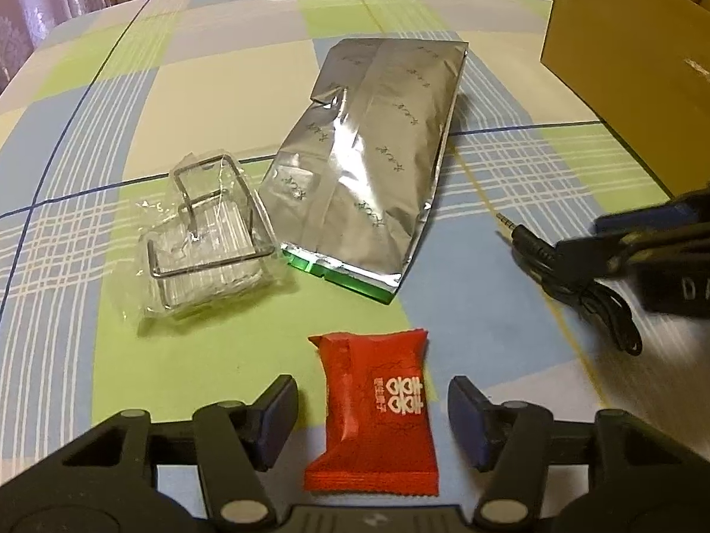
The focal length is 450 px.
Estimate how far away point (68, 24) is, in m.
0.446
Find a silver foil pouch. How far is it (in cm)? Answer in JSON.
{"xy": [348, 189], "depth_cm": 20.4}
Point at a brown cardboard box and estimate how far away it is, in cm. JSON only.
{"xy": [709, 93], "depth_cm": 19.7}
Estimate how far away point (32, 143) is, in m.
0.273
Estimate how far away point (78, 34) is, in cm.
41.3
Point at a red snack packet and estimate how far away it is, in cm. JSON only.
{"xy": [378, 423], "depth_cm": 14.2}
